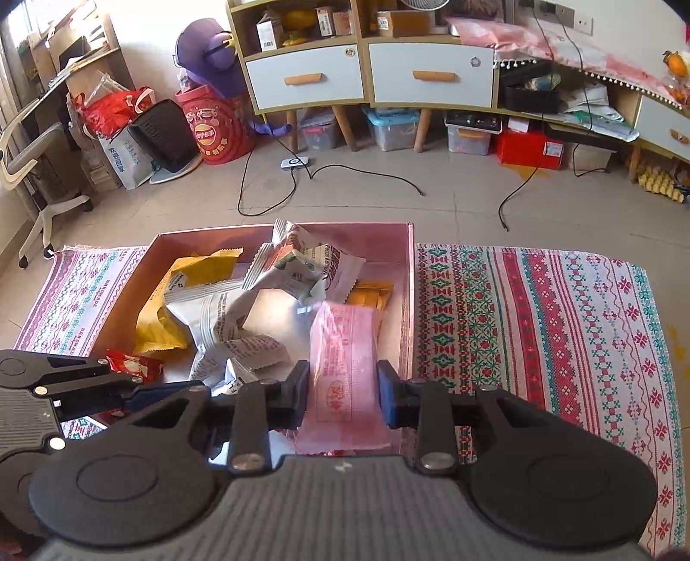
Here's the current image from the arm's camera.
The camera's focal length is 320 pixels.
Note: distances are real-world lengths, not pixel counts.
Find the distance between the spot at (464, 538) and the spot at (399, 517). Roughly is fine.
1 centimetre.

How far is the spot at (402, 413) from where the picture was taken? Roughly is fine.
9 centimetres.

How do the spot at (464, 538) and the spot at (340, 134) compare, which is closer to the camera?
The spot at (464, 538).

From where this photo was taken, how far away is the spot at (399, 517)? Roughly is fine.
4 centimetres.

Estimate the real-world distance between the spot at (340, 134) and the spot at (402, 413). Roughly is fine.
115 centimetres.

